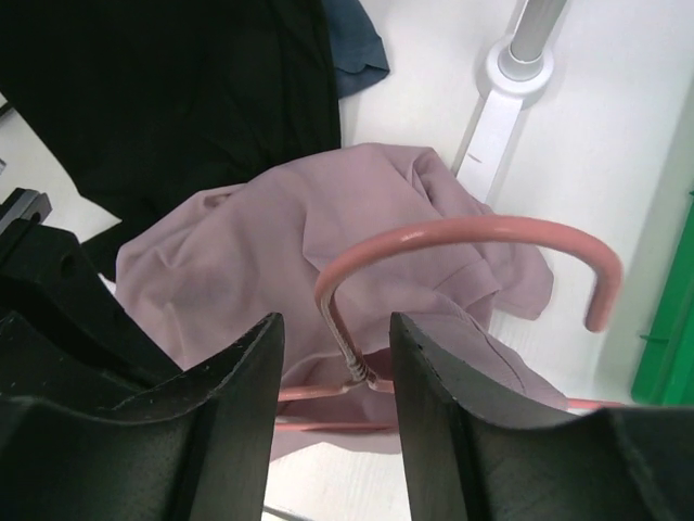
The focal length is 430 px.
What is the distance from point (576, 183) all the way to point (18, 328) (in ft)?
1.256

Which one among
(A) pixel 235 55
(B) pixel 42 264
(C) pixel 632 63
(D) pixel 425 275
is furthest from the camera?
(C) pixel 632 63

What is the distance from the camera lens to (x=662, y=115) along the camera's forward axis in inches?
14.17

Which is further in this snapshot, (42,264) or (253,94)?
(253,94)

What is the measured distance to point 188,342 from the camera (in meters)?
0.314

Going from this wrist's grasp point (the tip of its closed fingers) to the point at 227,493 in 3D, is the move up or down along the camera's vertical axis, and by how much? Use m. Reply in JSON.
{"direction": "down", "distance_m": 0.022}

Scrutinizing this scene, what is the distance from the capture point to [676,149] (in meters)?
0.355

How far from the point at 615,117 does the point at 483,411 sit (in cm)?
39.0

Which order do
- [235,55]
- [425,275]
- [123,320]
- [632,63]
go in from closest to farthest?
1. [123,320]
2. [425,275]
3. [235,55]
4. [632,63]

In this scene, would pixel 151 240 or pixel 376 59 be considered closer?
pixel 151 240

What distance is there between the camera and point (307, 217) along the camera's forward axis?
320 millimetres

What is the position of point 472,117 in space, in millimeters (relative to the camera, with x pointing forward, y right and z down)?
(372, 110, -128)

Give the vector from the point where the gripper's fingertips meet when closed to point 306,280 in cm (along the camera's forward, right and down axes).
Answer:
(17.5, -2.7, -0.8)

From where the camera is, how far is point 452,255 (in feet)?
1.016

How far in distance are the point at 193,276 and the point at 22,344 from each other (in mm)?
193

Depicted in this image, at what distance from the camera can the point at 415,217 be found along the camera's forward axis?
32.3cm

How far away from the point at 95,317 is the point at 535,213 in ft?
1.077

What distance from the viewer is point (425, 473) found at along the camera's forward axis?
3.64 inches

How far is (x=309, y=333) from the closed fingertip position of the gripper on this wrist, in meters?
0.181

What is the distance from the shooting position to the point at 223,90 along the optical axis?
0.342 meters

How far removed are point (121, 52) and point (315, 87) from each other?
14.3 cm

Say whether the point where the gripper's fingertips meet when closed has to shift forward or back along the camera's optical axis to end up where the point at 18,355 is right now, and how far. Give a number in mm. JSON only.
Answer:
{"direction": "back", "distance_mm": 29}

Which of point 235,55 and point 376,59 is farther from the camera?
point 376,59

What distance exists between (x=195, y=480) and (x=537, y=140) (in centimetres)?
38.2

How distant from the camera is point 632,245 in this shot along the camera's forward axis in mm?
346

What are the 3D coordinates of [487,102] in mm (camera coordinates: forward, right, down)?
(353, 117, -135)

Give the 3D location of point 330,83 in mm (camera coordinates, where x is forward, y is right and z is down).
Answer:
(348, -14, -149)
